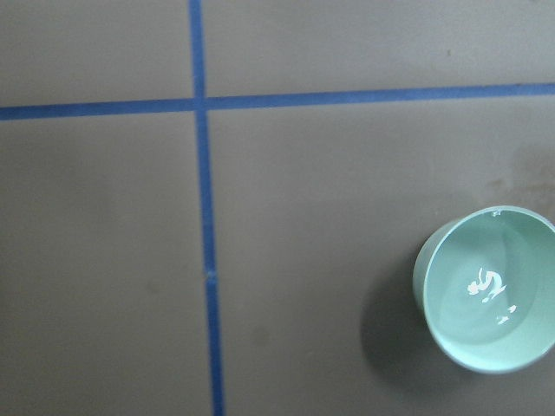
| estimated 3D distance, pixel (398, 20) to pixel (404, 283) | 21.2 cm |
| line length pixel (339, 255) to pixel (373, 196) | 5.5 cm |
| estimated depth of pixel (398, 20) | 32.2 cm |
| lens-to-pixel (84, 233) distance | 30.5 cm |
